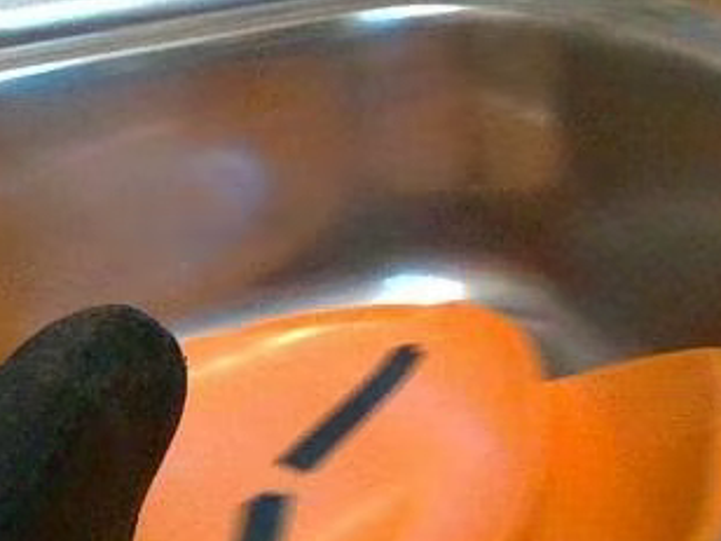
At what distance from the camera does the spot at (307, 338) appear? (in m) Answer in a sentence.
In this image, the depth of the spot at (307, 338) is roughly 0.421 m.

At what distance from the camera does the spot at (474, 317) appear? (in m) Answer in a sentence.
In this image, the depth of the spot at (474, 317) is roughly 0.411 m.

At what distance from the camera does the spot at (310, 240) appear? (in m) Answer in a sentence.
In this image, the depth of the spot at (310, 240) is roughly 0.432 m.

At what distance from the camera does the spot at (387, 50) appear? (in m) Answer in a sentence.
In this image, the depth of the spot at (387, 50) is roughly 0.410 m.

